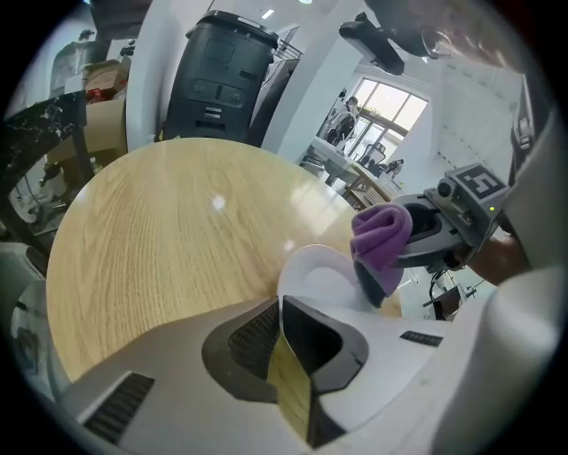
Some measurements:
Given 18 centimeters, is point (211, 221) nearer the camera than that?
Yes
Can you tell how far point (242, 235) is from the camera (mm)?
150 millimeters
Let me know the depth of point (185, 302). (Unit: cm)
8.3 centimeters
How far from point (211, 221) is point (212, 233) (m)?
0.016 meters
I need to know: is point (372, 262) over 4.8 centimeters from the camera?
Yes
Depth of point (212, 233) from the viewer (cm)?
13.4 centimeters
